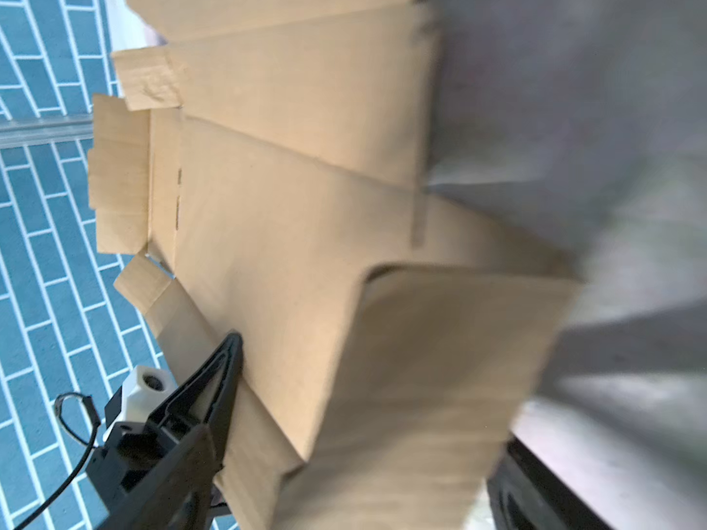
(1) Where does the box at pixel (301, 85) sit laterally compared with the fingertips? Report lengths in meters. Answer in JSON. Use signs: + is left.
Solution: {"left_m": 0.013}
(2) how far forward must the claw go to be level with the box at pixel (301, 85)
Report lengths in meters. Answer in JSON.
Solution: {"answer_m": 0.069}
